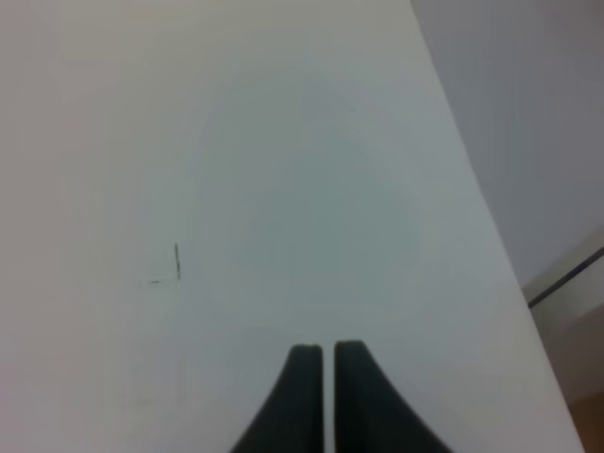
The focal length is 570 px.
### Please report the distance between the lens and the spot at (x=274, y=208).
463 mm.

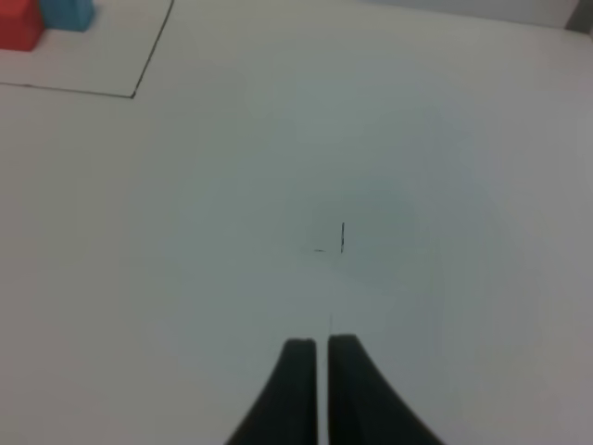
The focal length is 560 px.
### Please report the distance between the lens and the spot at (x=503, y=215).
458 mm.

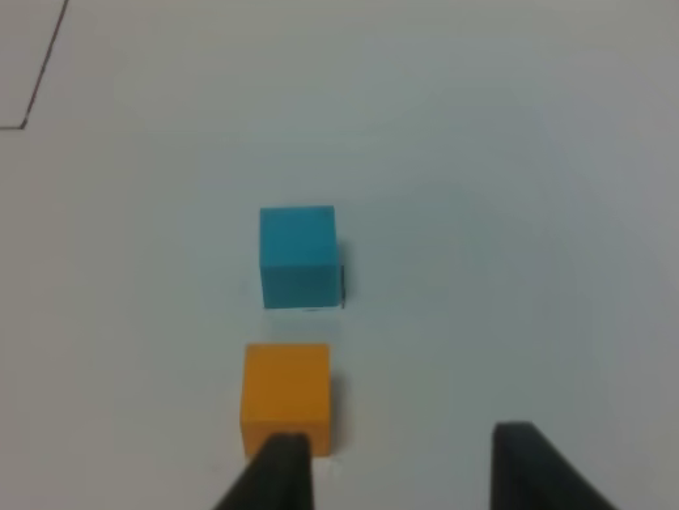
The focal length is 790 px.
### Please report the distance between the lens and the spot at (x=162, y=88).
554 mm.

